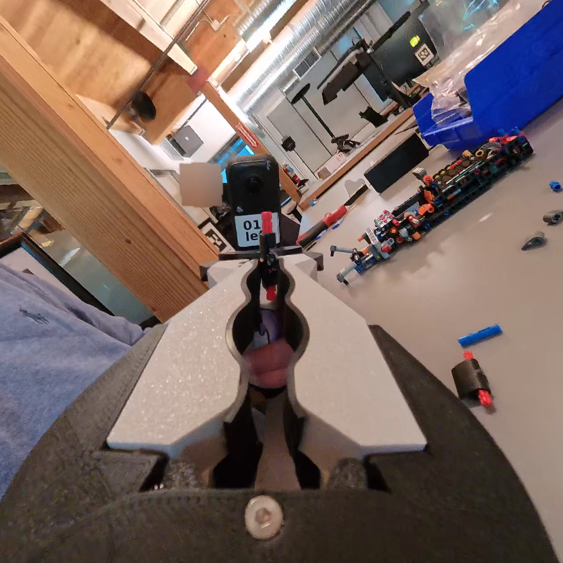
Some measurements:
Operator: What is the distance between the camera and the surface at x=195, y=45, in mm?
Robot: 4777 millimeters
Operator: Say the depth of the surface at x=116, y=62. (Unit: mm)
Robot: 4026 millimeters
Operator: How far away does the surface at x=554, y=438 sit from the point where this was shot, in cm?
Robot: 13.6 centimeters
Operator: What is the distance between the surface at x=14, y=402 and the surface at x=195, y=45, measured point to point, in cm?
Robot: 584.3 centimeters
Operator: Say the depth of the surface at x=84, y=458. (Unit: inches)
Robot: 2.3 inches
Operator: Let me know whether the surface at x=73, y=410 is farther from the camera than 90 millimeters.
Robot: no
